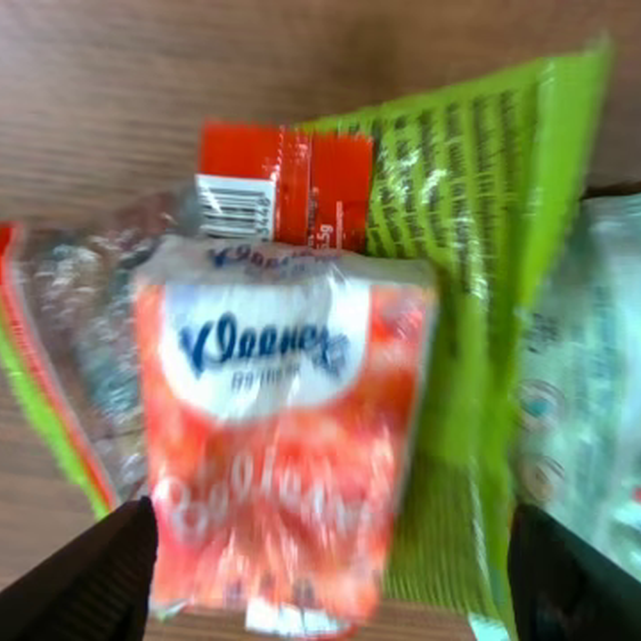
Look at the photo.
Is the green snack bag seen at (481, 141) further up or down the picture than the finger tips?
Up.
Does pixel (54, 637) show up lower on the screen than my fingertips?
Yes.
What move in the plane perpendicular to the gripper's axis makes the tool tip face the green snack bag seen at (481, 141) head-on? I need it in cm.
Right 2.7 cm, then up 5.7 cm.
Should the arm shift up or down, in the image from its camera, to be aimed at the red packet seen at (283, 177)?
Up.
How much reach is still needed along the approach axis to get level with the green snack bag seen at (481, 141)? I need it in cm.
3.6 cm.
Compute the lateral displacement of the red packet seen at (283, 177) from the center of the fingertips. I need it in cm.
Left 0.9 cm.
